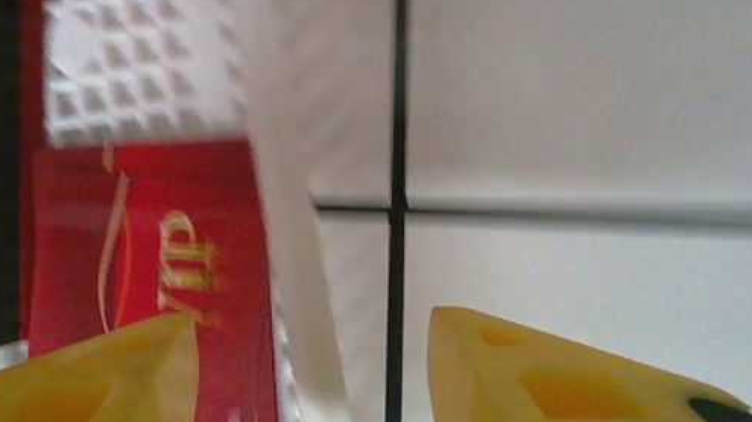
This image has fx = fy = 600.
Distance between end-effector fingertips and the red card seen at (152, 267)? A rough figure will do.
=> 6 cm
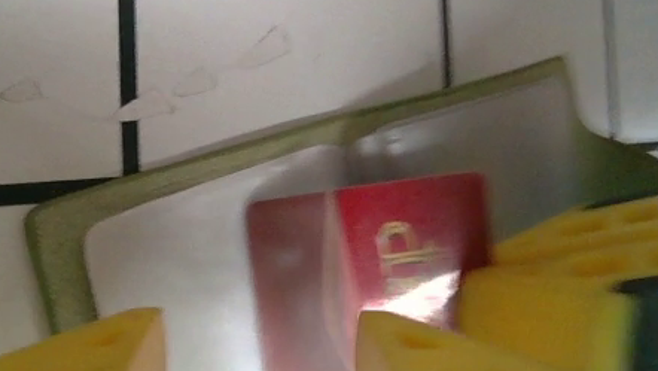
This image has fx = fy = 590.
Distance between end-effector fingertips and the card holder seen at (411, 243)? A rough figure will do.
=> 5 cm
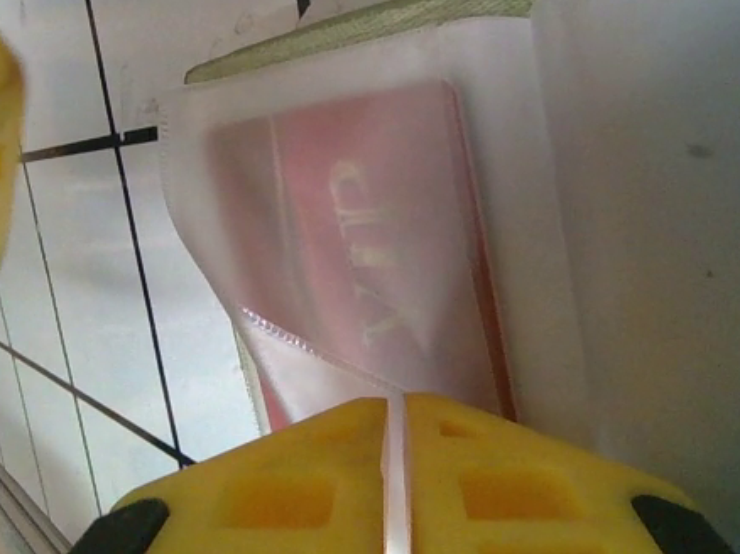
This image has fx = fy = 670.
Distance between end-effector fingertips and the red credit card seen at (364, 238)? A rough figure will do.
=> 3 cm
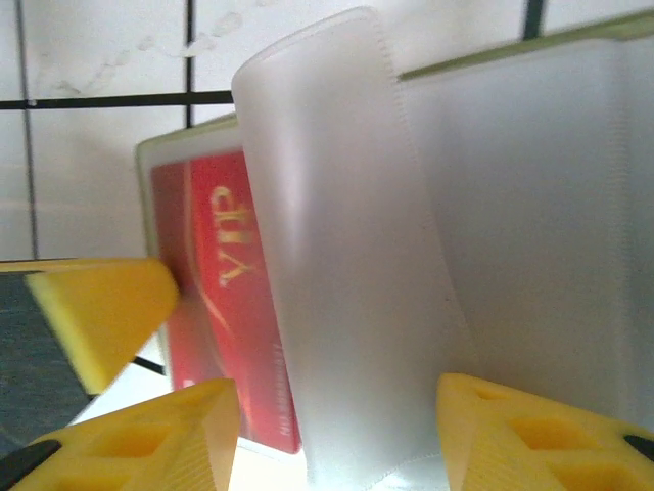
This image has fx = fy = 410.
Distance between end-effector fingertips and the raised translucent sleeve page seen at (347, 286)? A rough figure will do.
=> 3 cm
